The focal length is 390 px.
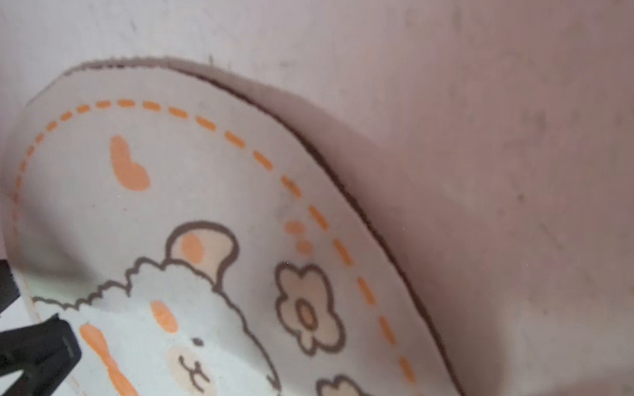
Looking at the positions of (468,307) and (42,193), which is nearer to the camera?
(468,307)

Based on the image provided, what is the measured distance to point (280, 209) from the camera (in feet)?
0.294

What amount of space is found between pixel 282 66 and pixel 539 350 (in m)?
0.075

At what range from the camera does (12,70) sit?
0.388 feet

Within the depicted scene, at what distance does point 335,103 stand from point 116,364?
0.136m

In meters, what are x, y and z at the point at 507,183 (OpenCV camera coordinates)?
(0.034, -0.002, 0.069)

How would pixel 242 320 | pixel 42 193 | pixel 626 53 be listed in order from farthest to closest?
1. pixel 42 193
2. pixel 242 320
3. pixel 626 53

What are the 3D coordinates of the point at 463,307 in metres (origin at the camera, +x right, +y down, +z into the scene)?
(0.031, 0.022, 0.081)

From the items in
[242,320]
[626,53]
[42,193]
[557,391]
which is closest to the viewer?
[626,53]

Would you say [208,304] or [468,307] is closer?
[468,307]

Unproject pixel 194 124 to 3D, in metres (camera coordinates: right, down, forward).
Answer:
(-0.028, -0.015, 0.093)

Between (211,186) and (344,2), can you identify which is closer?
(344,2)

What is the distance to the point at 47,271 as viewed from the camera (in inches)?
5.91

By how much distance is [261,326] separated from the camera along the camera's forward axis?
0.106 meters

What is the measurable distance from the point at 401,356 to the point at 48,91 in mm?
115

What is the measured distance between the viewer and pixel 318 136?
0.272ft

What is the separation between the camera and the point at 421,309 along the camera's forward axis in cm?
8.5

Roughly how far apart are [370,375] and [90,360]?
130 mm

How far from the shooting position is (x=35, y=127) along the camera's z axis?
0.121 meters

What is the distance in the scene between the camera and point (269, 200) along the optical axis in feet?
0.296

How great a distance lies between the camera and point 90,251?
13.2cm

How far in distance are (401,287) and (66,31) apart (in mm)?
100
